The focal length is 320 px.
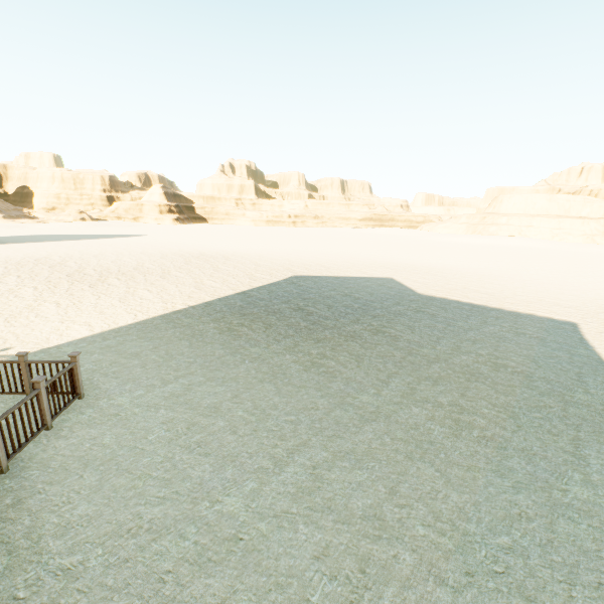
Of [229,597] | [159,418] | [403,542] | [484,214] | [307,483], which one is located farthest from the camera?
[484,214]

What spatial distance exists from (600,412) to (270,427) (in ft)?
23.6

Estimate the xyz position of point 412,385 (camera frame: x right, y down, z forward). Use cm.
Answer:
(269, 204, 788)

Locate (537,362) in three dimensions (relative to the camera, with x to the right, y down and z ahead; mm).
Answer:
(6858, 1790, 9431)

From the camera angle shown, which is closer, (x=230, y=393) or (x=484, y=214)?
(x=230, y=393)

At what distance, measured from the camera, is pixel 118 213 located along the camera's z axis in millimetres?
73844

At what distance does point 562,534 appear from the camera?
4238mm

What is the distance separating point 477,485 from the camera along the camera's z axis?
4.96 meters

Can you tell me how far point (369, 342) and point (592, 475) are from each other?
5.95 metres

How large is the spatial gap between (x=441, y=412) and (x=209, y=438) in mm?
4724

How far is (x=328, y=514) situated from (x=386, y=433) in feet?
7.03

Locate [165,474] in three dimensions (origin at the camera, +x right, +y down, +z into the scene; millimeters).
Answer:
(-2098, 2654, 4913)

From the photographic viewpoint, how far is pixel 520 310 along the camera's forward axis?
15.0 metres

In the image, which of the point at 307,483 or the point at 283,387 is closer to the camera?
the point at 307,483

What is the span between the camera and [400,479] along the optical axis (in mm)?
5010

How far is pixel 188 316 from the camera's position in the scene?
12.2 m

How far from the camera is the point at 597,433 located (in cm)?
634

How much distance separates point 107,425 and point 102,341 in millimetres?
4508

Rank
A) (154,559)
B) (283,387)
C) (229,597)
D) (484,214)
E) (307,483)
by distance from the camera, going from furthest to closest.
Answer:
(484,214)
(283,387)
(307,483)
(154,559)
(229,597)

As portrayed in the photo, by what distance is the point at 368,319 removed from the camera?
1276 cm

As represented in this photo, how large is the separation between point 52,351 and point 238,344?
5018mm

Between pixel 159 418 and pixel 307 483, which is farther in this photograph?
pixel 159 418

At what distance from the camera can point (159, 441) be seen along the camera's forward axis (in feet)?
18.4
